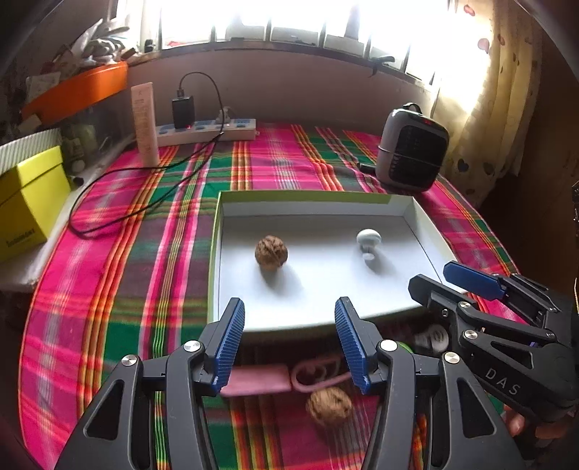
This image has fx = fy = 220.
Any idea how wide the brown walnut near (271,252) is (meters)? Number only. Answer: 0.027
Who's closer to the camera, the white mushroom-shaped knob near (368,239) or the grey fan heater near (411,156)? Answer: white mushroom-shaped knob
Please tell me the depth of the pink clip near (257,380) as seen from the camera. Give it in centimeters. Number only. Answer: 11.7
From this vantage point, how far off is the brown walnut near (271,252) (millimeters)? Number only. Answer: 184
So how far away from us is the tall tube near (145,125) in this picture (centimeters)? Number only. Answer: 25.2
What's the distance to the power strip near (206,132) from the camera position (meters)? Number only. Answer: 0.367
